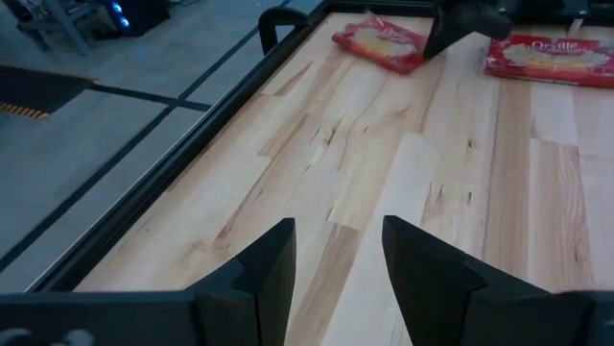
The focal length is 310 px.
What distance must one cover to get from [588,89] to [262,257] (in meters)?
0.50

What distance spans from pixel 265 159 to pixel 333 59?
239 mm

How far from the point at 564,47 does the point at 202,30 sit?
9.399 feet

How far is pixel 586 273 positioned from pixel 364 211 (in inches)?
7.20

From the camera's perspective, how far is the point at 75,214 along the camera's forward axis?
145.1 centimetres

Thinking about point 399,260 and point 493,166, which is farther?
point 493,166

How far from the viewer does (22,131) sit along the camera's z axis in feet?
6.50

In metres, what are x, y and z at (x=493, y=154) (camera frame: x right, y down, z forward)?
(0.201, -0.023, 0.339)

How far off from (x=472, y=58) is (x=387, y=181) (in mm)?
283

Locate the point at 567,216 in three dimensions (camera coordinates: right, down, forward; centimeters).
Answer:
(23.4, 3.7, 27.9)

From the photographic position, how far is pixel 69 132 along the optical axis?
1.92m

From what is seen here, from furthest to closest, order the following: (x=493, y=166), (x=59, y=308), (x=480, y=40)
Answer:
(x=480, y=40), (x=493, y=166), (x=59, y=308)

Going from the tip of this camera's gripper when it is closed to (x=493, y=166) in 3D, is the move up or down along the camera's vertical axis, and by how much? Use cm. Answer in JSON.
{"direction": "up", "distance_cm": 2.8}

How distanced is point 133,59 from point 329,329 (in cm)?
290.9

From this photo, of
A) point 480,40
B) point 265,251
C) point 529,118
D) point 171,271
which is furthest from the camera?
point 480,40

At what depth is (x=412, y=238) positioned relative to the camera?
0.278 ft

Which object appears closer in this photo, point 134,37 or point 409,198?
point 409,198

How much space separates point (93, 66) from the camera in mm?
2504

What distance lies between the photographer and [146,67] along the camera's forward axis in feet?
7.82

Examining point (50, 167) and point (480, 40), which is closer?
point (480, 40)

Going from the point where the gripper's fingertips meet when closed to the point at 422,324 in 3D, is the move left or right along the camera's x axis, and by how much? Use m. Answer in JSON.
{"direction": "right", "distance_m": 0.018}

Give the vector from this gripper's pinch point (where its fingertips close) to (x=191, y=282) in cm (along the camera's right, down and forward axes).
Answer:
(-11.6, 7.6, 16.6)

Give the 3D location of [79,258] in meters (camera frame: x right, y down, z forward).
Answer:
(-0.217, 0.077, 0.288)

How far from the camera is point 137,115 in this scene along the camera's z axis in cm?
194.5

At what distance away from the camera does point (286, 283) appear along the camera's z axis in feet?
0.28

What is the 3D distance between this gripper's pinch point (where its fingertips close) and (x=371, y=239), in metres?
0.19

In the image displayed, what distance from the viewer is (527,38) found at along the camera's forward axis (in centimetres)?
46.1
